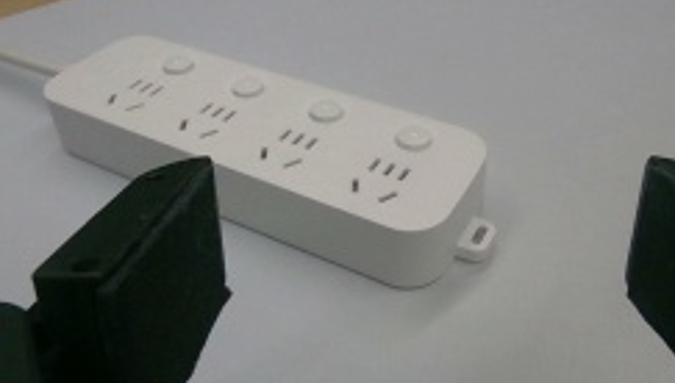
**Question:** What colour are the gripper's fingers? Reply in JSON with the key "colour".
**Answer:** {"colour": "black"}

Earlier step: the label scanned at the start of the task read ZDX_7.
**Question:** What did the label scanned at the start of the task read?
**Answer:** ZDX_7

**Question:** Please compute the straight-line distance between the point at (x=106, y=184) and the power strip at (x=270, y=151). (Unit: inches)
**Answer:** 3.5 inches.

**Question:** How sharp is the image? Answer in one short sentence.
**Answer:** The image is somewhat soft and grainy, with fine details slightly blurred.

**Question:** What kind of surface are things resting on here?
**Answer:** A plain, pale grey-white surface

